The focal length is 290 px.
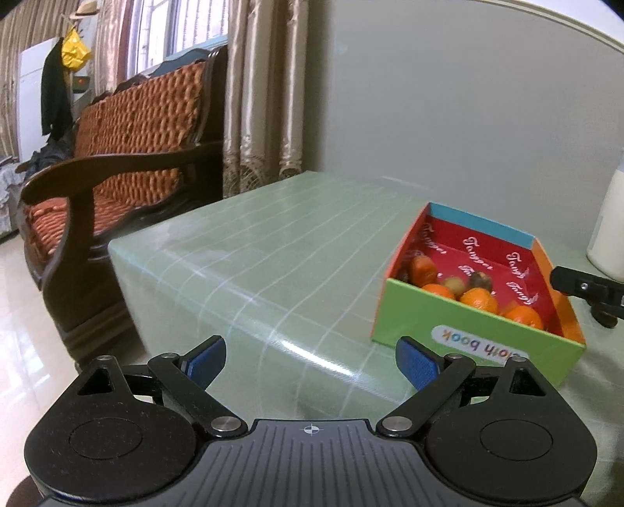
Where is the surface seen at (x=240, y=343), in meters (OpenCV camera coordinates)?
(-0.059, 0.062, 0.237)

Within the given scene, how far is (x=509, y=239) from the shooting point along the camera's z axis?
1.106ft

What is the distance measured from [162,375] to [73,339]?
73.1 cm

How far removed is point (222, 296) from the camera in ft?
0.854

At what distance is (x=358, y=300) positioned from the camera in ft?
0.884

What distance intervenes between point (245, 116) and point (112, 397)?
0.744 metres

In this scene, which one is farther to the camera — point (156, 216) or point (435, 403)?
point (156, 216)

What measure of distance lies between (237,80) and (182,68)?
1.115 feet

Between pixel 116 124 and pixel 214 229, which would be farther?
pixel 116 124

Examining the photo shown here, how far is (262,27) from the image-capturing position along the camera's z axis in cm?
54.0

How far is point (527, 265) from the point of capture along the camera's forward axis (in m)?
0.325

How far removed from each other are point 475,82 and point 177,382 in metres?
0.741

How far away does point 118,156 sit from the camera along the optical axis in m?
0.512

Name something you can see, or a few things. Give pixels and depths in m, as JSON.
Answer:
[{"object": "green tiled table", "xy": [273, 250], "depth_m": 0.343}, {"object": "wooden sofa", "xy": [129, 156], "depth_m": 0.536}, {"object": "box", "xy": [472, 339], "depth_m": 0.178}]

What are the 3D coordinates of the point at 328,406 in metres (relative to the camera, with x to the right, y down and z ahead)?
(0.013, 0.105, 0.208)

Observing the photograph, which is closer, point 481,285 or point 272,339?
point 272,339

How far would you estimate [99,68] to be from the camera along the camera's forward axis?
1.188 meters

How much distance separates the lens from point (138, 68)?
131.2cm
